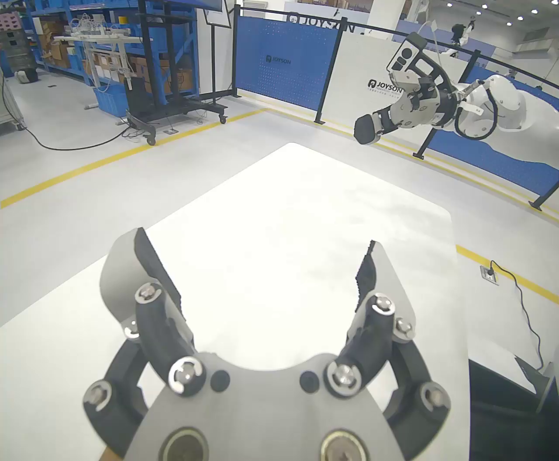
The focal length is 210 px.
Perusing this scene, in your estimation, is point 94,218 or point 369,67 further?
point 369,67

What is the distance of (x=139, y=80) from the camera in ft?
5.92

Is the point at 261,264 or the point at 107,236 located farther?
the point at 107,236

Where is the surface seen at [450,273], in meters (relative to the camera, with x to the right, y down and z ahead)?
(0.414, 0.089, 0.451)

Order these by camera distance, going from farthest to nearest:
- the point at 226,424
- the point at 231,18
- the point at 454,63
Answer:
the point at 231,18 > the point at 454,63 > the point at 226,424

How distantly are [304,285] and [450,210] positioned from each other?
217.3 cm

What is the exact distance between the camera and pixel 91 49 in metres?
2.04

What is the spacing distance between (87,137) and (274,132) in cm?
193.3

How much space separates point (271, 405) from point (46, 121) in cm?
335.3

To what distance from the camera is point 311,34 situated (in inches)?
96.83

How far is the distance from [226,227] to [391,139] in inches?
124.19

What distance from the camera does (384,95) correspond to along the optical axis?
96.94 inches

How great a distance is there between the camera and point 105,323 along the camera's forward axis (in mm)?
259

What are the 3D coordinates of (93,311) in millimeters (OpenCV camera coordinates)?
(-231, 102, 266)

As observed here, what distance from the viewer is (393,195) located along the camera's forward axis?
0.65m

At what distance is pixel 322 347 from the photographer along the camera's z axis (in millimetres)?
295

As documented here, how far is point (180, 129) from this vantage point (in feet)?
7.26

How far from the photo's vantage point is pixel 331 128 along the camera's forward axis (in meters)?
2.95

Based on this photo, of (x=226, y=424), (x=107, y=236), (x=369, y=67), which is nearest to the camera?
(x=226, y=424)

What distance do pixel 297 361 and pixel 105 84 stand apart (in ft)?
12.32

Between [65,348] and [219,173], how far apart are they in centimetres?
160.9

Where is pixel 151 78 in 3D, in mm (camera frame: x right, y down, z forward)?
(-1118, -1503, 1926)

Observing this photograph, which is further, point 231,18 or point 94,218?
point 231,18
